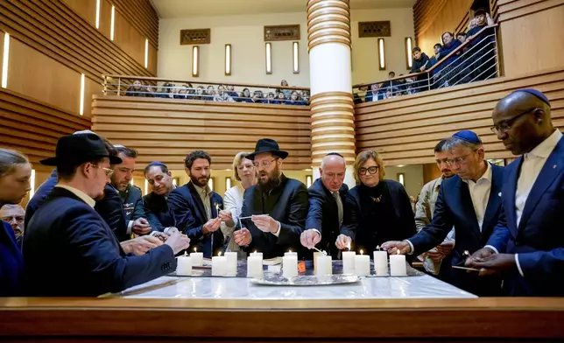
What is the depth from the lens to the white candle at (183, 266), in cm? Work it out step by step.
Edges: (184, 255), (184, 275)
Real span parallel to the image plane ~ 10.3 cm
Span in pixels = 275 - 255 = 20 px
Focal length ~ 370 px
Depth = focal length * real span / span in pixels = 370 * 10.3 / 20 = 190.6 cm
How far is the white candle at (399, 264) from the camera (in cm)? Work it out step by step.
Edges: (398, 252), (398, 276)
Real span parallel to the image plane ~ 11.9 cm
Span in pixels = 276 - 252 = 24 px
Depth = focal length * real span / span in pixels = 370 * 11.9 / 24 = 183.5 cm
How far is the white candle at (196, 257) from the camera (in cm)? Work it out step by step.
Edges: (195, 247), (195, 266)
Real span parallel to the image plane ~ 11.1 cm
Span in pixels = 266 - 247 = 19 px
Depth = focal length * real span / span in pixels = 370 * 11.1 / 19 = 216.2 cm
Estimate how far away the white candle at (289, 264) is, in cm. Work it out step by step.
Edges: (289, 251), (290, 277)
Real span parallel to the image plane ~ 12.5 cm
Span in pixels = sqrt((290 - 289)**2 + (277 - 251)**2) = 26 px
Depth = focal length * real span / span in pixels = 370 * 12.5 / 26 = 177.9 cm
